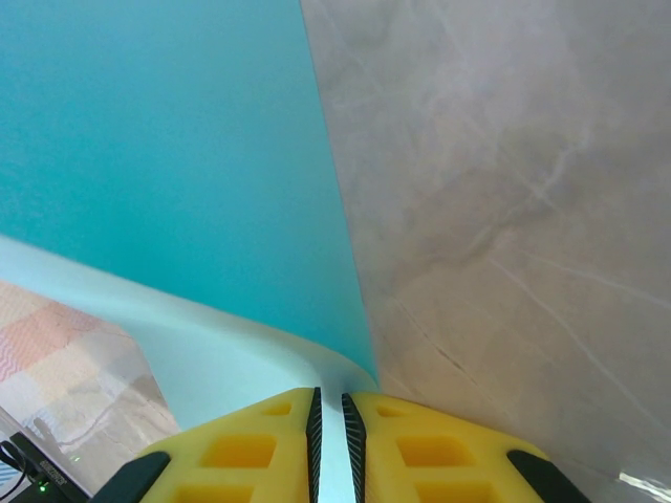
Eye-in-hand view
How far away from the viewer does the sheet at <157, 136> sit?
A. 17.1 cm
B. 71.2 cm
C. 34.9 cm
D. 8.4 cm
D.
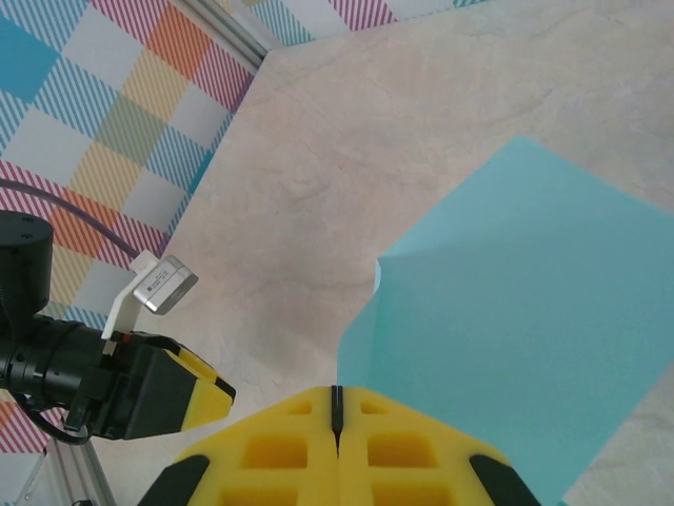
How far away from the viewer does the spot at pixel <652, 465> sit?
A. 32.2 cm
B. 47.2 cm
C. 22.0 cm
C.
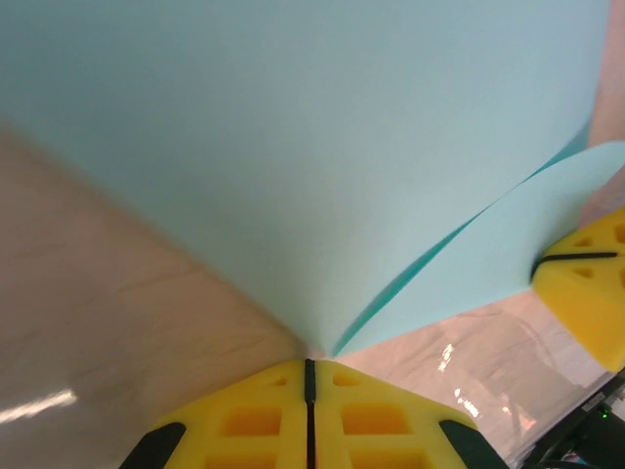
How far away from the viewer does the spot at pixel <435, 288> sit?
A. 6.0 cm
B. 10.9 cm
B.
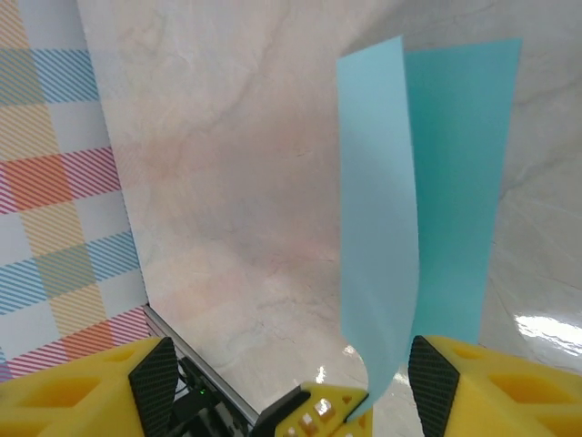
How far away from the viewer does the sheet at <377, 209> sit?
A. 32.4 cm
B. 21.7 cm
B.
